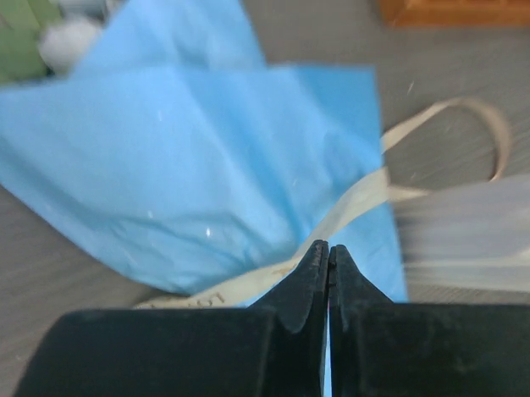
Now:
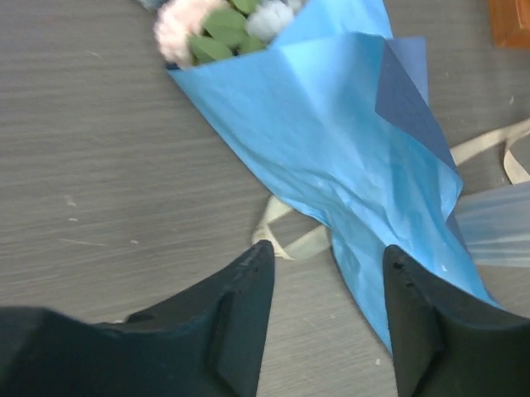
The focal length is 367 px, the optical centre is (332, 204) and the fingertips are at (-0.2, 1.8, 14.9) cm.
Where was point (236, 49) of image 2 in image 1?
[18, 76]
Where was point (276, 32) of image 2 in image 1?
[80, 53]
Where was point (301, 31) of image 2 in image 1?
[111, 52]
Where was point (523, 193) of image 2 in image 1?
[443, 210]
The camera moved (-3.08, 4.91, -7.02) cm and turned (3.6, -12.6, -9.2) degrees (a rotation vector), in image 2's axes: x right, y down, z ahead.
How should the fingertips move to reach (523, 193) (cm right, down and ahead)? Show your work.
In image 1: (443, 210)
Lens distortion: small
Corrected for the turn = (443, 210) rotated by (-3.6, 12.6, 9.2) degrees = (535, 261)
Parallax in y = 261 − 193 = 68 px
Pixels from centre = 261 − 204 = 57 px
Depth = (focal length × move down − pixels from centre × move ahead) / parallax = (367 × 4.91 − 57 × (-7.02)) / 68 = (1801.97 − (-400.14)) / 68 = 2202.11 / 68 = 32.4 cm
Right of the camera = (x − centre x) × depth / focal length = (523 − 332) × 32.4 / 367 = 16.9 cm
Down from the camera = (y − centre y) × depth / focal length = (193 − 204) × 32.4 / 367 = -1.0 cm
Offset = (right, down, depth) − fingertips = (16.9, -1.0, 32.4) − (-0.2, 1.8, 14.9) = (17.1, -2.8, 17.5) cm
Would the fingertips close on that exact spot? no
